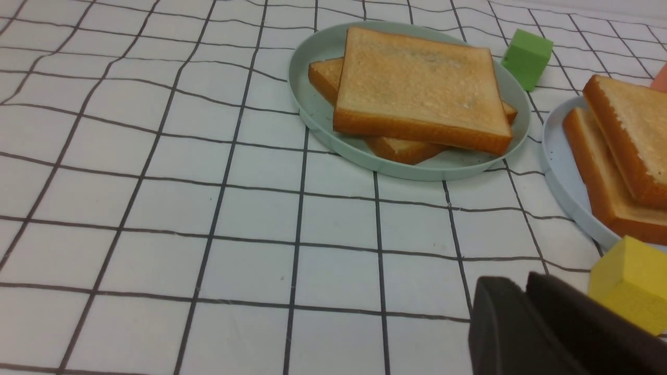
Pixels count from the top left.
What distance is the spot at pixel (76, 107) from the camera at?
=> 30.7 cm
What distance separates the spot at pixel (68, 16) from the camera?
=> 37.6 cm
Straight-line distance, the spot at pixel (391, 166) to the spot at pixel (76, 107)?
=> 20.7 cm
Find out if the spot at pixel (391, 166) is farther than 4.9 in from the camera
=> Yes
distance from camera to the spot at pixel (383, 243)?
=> 27.3 cm
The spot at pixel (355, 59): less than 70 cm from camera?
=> Yes
